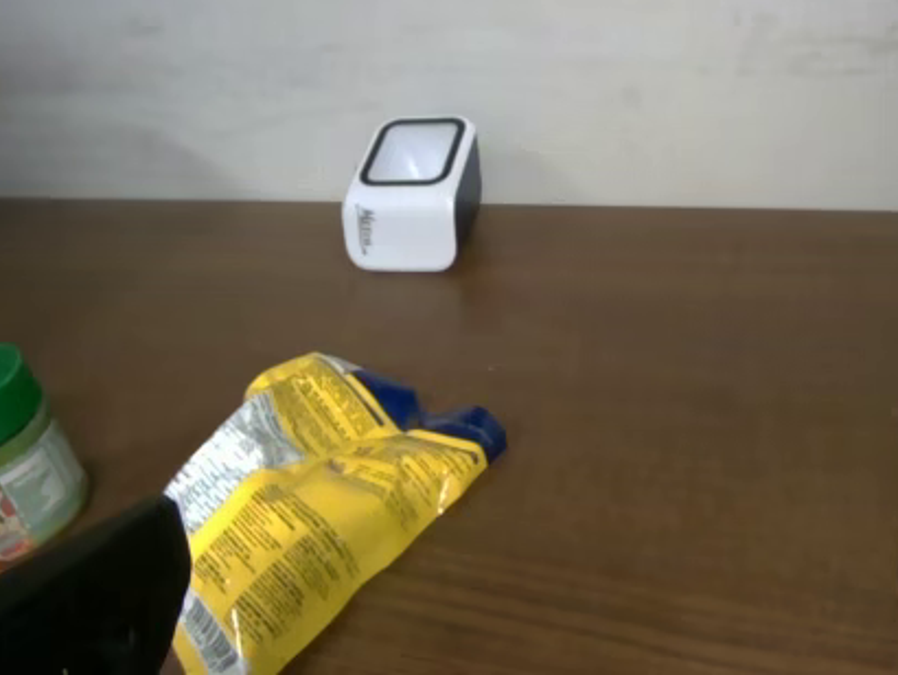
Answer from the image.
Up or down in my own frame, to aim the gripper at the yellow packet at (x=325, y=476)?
down
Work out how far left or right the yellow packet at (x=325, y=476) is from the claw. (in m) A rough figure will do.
left 0.10 metres
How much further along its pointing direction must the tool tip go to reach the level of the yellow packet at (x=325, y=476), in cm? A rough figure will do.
18 centimetres
